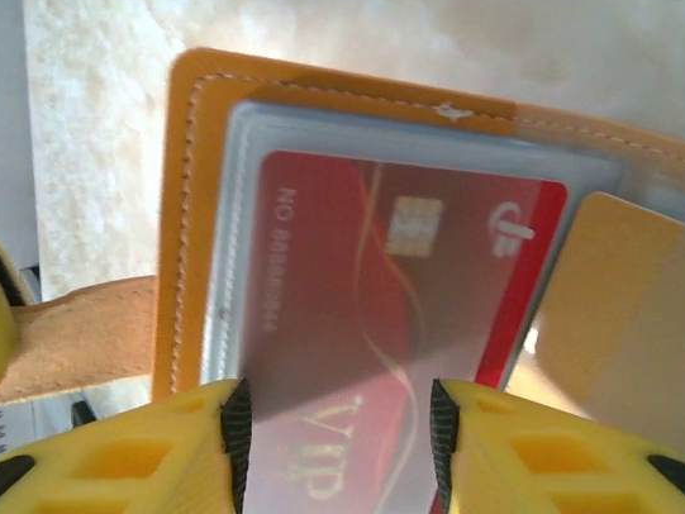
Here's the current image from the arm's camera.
How far are you from the red card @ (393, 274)? Measure from the fingertips.
2.8 cm.
